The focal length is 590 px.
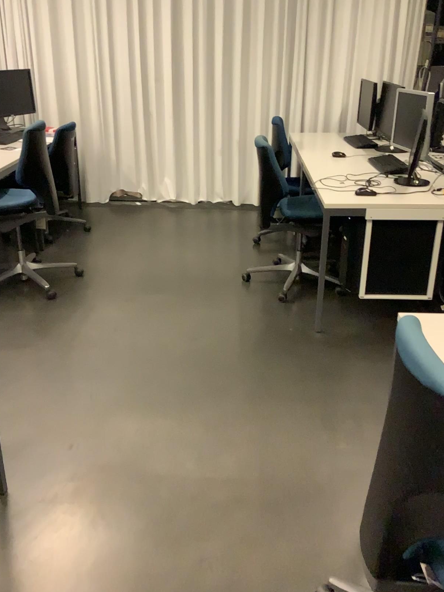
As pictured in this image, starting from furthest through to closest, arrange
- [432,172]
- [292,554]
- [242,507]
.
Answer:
[432,172] → [242,507] → [292,554]

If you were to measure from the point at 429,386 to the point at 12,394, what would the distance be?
6.73 ft

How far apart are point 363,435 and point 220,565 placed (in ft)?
2.78

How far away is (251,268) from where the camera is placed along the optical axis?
13.4ft

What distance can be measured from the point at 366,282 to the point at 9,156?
7.79ft

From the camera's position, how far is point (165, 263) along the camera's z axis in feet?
13.7

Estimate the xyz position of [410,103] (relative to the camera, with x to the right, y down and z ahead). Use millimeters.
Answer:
(1188, -1211, 3651)

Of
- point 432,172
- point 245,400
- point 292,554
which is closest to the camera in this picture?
point 292,554

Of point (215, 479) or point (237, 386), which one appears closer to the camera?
point (215, 479)

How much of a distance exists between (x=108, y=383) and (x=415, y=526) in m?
1.78

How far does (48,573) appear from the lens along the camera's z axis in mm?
1785

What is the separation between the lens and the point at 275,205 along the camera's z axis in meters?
3.60

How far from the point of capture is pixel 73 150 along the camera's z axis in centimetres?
473

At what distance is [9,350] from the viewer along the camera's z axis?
2985mm

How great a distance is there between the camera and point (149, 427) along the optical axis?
244 centimetres

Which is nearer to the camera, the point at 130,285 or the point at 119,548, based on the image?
the point at 119,548

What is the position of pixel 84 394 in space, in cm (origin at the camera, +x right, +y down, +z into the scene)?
(-62, 44, 264)

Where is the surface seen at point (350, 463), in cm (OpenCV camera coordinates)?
(49, 64, 224)

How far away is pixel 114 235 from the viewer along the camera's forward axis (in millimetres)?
4715

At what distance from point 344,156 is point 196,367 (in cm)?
200

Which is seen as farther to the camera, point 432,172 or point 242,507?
point 432,172

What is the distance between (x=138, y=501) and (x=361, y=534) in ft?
2.98

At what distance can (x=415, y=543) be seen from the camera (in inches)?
48.5
